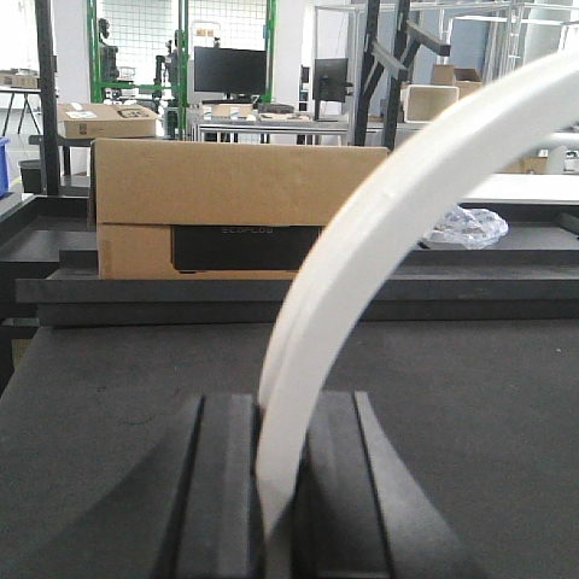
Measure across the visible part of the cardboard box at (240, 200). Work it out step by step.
True span ≈ 21.0 cm
Endpoints: (240, 145), (240, 278)
Apparent span = 278 - 145 = 133 px
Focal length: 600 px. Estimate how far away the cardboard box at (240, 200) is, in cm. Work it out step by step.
Depth = focal length × true span / apparent span = 600 × 21.0 / 133 = 94.7 cm
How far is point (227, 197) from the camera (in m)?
0.924
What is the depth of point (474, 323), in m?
1.014
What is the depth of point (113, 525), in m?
0.071
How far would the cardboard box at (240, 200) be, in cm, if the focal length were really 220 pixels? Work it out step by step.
Depth = focal length × true span / apparent span = 220 × 21.0 / 133 = 34.7 cm
